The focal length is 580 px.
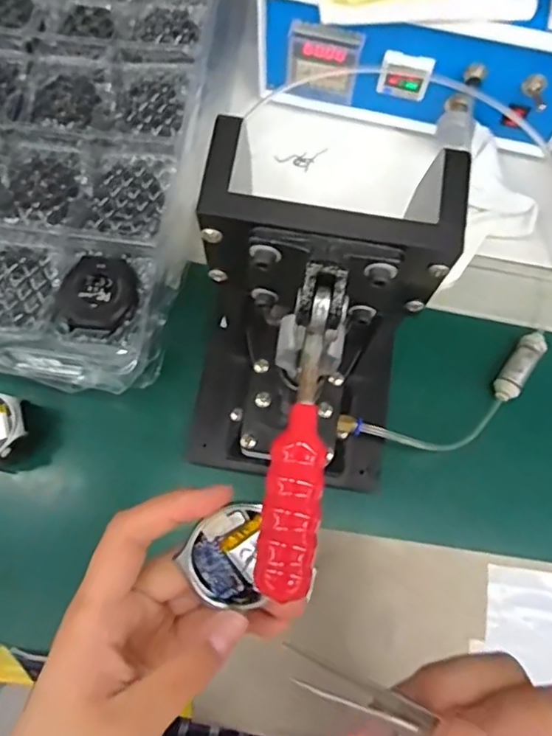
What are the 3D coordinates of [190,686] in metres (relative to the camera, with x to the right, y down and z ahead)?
(-0.034, 0.126, 0.229)

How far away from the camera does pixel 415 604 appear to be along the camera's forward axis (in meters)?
0.388

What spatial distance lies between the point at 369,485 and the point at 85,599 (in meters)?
0.212

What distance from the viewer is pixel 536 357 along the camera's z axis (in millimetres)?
413

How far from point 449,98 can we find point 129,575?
382 millimetres

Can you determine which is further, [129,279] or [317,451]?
[129,279]

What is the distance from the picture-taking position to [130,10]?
1.349ft

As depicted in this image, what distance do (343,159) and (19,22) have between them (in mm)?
255

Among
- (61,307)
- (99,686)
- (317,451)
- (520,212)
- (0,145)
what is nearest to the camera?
(317,451)

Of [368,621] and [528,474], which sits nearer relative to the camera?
[368,621]

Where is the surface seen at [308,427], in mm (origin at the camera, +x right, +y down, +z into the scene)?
(11, 19, 190)

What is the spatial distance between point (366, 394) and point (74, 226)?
8.58 inches

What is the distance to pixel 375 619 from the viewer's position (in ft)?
1.270

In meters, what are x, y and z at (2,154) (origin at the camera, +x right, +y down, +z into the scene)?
(-0.180, -0.141, 0.381)

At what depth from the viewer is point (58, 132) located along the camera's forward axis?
0.386 metres

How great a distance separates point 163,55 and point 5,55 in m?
0.112

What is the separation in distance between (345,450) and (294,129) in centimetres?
25.9

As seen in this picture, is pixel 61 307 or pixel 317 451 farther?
pixel 61 307

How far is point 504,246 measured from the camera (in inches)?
16.99

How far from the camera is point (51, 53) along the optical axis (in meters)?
0.403

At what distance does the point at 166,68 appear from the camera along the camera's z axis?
390 mm

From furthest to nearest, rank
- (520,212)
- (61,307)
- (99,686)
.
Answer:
1. (520,212)
2. (61,307)
3. (99,686)

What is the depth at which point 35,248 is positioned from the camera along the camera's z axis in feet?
1.194
